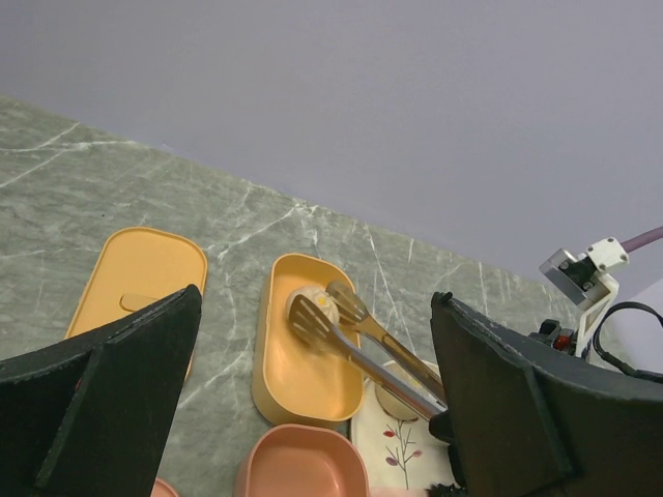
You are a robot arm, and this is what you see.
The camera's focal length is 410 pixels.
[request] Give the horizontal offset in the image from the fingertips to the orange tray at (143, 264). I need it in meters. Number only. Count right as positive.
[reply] -0.186
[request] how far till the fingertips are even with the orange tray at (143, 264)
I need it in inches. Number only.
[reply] 6.6
